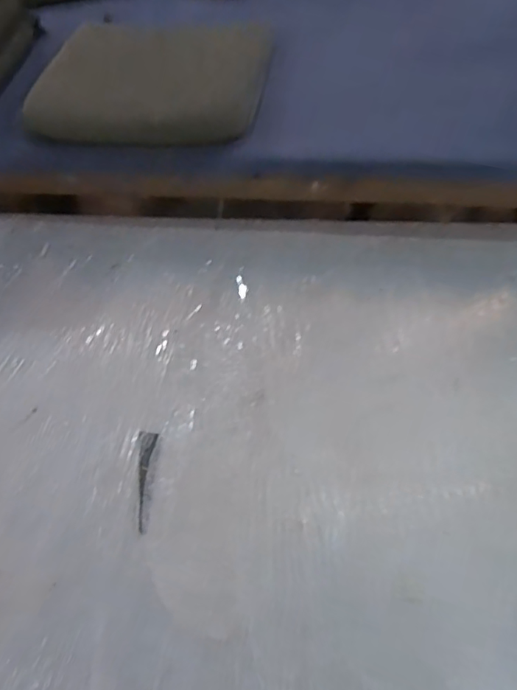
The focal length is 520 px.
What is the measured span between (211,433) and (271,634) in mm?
290

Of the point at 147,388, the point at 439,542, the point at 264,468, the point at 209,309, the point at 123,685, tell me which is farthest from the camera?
the point at 209,309

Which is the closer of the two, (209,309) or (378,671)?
(378,671)

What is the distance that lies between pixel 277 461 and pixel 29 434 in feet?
1.294

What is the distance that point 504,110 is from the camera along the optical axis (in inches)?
39.85

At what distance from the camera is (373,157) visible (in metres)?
1.018

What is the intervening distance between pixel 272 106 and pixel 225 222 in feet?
0.751

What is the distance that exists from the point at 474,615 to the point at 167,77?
3.409 ft

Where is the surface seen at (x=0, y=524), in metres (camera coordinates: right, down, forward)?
(-0.369, 0.257, 0.702)

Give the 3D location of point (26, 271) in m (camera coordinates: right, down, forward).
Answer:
(-0.454, -0.141, 1.014)

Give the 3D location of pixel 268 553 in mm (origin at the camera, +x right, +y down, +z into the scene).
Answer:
(13, 276, 660)

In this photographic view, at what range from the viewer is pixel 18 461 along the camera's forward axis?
2.498ft

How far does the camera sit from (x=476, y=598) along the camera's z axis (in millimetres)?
623

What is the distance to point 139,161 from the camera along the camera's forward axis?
3.414 ft

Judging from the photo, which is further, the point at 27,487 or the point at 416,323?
the point at 416,323

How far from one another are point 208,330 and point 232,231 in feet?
0.859

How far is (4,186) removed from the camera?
115.1cm

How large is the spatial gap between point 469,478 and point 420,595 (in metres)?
0.181

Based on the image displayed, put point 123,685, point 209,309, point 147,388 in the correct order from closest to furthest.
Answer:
point 123,685 → point 147,388 → point 209,309

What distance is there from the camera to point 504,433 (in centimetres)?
75.8

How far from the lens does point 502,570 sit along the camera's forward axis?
2.110 ft

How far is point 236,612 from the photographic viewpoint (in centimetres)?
61.3

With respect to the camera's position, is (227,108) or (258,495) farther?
(227,108)
